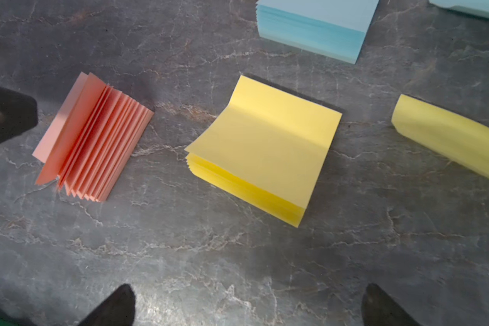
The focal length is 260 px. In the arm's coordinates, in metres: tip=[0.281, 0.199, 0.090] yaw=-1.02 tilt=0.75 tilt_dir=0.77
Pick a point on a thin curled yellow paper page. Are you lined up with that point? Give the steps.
Thin curled yellow paper page: pixel (455, 136)
Where the gripper would land, going straight down: (270, 271)
Error right in the image ≈ 0.117 m
Error up in the image ≈ 0.076 m
Image right, in the arm's axes = (cos(yaw), sin(yaw)) = (cos(-1.02), sin(-1.02)) = (0.523, -0.852)
Image up, in the arm's axes = (-sin(yaw), cos(yaw)) = (0.852, 0.523)
Move = error right * image right + error up * image up = 0.117 * (0.523, -0.852) + 0.076 * (0.852, 0.523) = (0.126, -0.060) m
New position = tip + move = (0.281, 0.199) + (0.126, -0.060) = (0.407, 0.139) m
Distance to move = sqrt(0.126^2 + (-0.060)^2) = 0.140 m
Lined up (within 0.02 m)? 0.140 >= 0.02, so no
